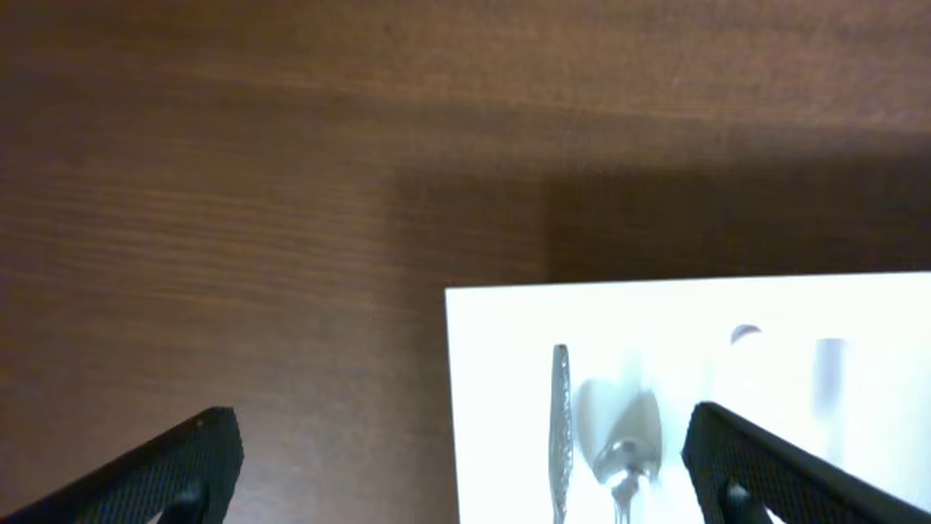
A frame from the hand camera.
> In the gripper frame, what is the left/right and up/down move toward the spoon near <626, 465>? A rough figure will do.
right by 7 cm and down by 10 cm
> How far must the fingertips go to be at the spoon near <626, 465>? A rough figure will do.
15 cm
